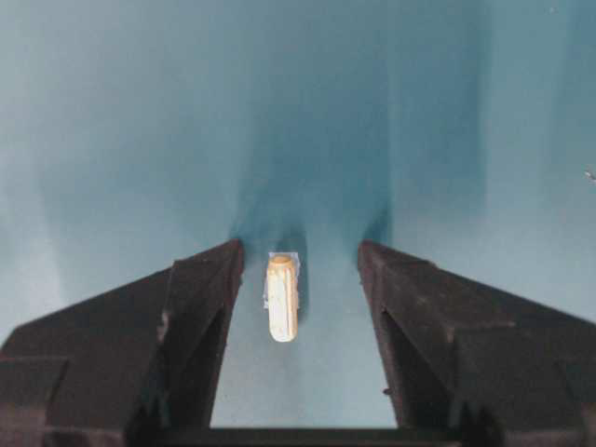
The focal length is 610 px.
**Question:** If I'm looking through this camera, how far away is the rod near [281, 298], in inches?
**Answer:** about 6.6in

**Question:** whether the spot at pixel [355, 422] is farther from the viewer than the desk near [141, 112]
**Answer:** yes

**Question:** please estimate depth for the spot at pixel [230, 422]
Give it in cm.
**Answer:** about 20.3cm

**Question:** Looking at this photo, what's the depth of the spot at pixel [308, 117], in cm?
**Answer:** about 17.3cm

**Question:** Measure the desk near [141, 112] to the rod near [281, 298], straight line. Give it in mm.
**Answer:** about 66mm

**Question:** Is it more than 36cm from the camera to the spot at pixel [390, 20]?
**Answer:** no

